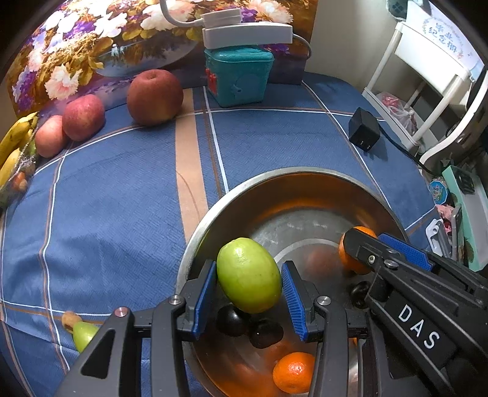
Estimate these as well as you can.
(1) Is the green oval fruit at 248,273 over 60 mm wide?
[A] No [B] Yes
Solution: [A]
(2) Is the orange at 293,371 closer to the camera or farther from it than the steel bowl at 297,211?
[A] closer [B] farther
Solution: [A]
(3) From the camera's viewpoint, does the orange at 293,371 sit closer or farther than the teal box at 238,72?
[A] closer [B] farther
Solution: [A]
